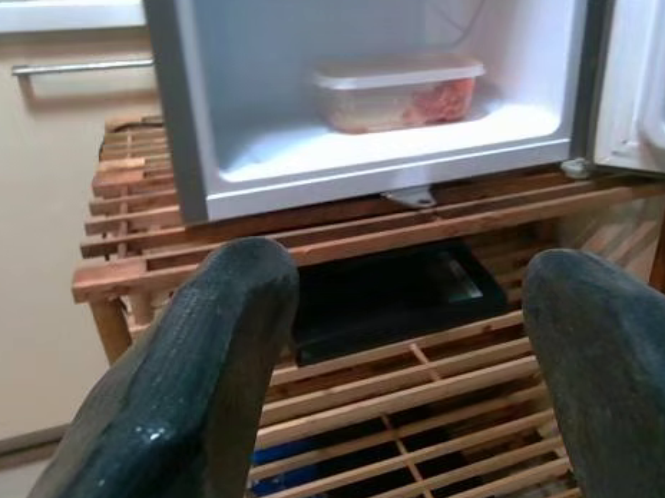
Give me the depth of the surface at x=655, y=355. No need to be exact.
~0.06 metres
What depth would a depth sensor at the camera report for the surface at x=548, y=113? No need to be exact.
~0.57 metres
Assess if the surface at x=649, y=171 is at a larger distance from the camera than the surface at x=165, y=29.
Yes
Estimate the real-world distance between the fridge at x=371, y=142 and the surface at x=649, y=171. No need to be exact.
~0.25 metres
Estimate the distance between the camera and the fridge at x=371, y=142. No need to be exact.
~0.56 metres
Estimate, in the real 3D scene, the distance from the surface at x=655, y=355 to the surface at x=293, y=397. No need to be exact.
~0.55 metres
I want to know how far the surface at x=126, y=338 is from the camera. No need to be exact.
~0.46 metres
